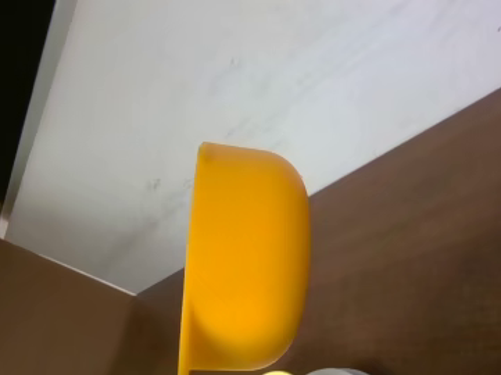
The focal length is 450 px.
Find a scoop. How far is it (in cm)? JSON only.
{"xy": [247, 229], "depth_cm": 10.3}
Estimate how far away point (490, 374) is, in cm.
30.0
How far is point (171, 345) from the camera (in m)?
0.817
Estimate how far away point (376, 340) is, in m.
0.401
